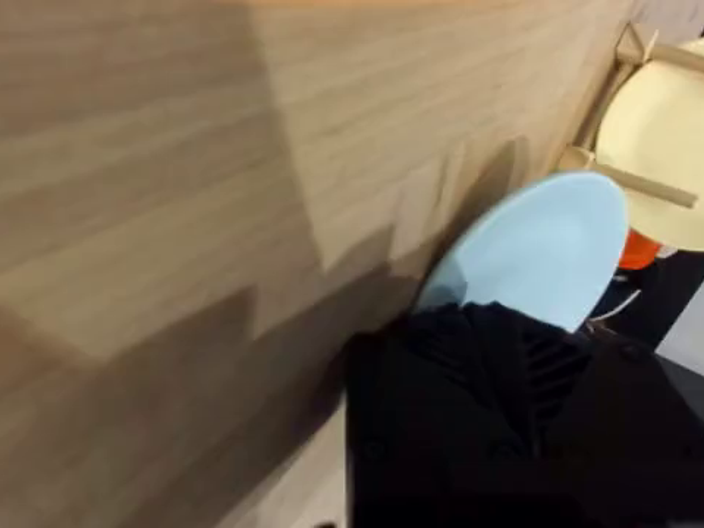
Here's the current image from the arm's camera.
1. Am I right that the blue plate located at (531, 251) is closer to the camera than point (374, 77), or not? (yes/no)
No.
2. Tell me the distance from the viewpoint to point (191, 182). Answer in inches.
2.7
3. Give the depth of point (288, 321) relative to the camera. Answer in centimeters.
11.3
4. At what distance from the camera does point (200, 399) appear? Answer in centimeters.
9.7
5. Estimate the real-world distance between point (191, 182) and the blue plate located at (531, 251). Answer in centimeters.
16.3
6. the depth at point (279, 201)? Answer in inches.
3.5
